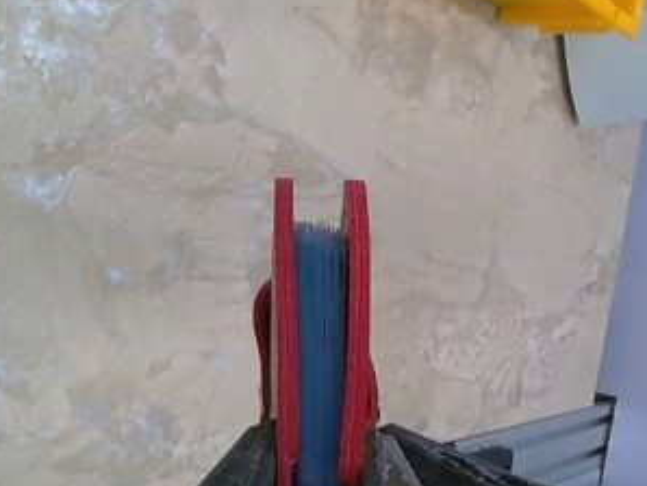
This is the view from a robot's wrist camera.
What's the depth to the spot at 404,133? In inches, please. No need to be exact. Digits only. 19
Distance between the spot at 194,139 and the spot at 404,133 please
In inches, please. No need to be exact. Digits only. 6
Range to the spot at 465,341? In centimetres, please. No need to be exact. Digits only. 56
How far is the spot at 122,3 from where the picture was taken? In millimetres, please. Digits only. 334
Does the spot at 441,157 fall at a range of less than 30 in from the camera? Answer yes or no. yes
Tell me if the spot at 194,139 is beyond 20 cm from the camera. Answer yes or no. yes
